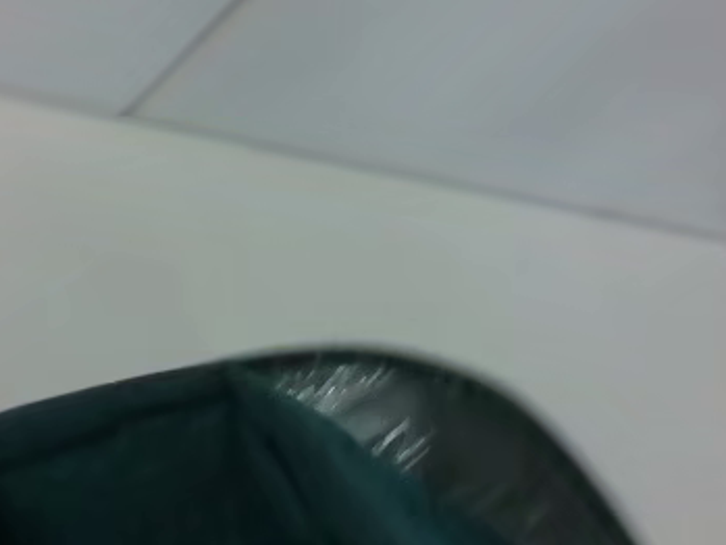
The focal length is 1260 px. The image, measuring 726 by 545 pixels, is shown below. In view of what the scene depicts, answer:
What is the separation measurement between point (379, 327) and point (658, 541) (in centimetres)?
19.8

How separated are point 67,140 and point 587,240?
0.383 meters

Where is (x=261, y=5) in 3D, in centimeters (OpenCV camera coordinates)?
(-3.8, -9.9, 47.8)

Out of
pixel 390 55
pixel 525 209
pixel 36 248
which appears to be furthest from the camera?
pixel 525 209

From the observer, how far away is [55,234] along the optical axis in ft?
1.494

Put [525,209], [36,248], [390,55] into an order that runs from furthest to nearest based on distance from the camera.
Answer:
1. [525,209]
2. [390,55]
3. [36,248]

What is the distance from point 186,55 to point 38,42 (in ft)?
0.202

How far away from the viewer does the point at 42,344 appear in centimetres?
42.4

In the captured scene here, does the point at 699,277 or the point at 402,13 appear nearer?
the point at 402,13

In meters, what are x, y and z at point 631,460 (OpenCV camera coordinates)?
(0.140, 0.099, 0.681)

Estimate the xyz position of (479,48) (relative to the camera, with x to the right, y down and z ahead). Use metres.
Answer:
(0.049, -0.096, 0.564)

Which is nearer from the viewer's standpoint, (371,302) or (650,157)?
(371,302)

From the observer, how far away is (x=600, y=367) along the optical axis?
71.1 cm

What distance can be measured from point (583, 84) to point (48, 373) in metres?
0.322

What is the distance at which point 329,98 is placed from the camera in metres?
0.557

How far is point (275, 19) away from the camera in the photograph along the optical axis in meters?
0.490

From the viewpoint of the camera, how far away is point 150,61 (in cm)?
48.4

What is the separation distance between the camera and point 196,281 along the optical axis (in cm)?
49.9

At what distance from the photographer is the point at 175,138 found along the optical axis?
537mm

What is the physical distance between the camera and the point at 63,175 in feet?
1.554

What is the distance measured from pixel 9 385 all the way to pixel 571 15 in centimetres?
29.8

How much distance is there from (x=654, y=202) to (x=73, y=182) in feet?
1.450

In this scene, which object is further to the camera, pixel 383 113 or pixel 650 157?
pixel 650 157
